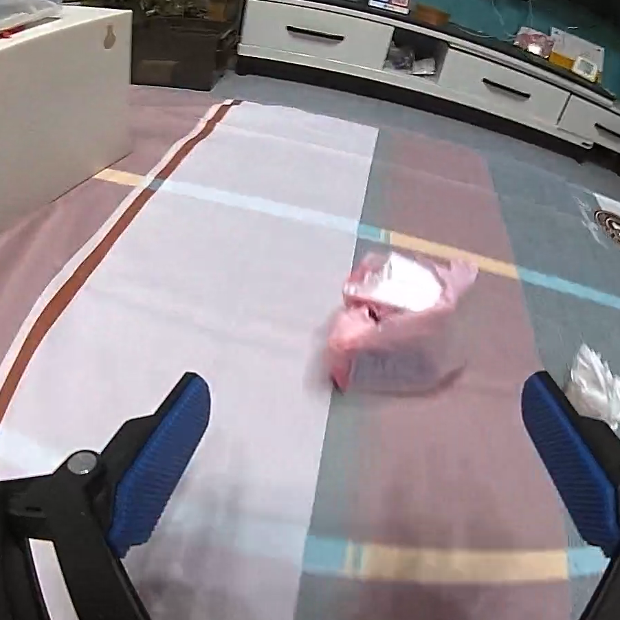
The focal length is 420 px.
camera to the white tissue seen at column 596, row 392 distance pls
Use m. 0.185
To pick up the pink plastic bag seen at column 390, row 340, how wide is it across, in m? 0.054
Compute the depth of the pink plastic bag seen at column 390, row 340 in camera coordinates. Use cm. 17.4
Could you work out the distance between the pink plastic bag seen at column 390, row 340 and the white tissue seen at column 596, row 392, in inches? 4.5
